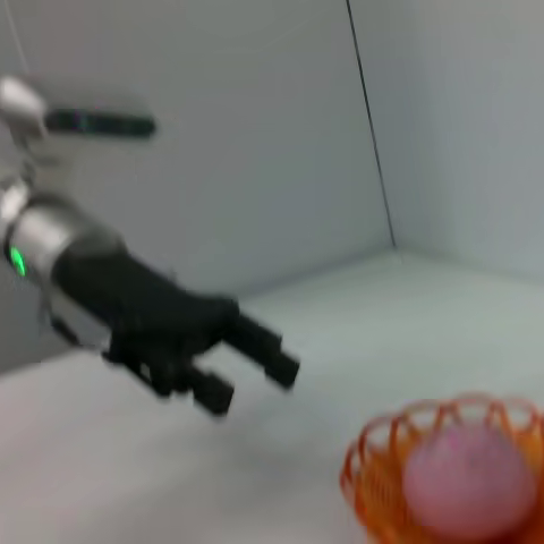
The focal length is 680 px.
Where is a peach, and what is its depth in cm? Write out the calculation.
Pixel: (469, 479)
Endpoints: (415, 518), (518, 450)
Size in the image = √((518 − 415)² + (518 − 450)²) = 123 px
Real size ≈ 6.2 cm
Distance = focal length × real size ÷ size in the image = 680 × 6.2 ÷ 123 = 34.3 cm
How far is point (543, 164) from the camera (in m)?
0.667
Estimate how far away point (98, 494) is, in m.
0.483
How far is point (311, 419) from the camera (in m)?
0.526
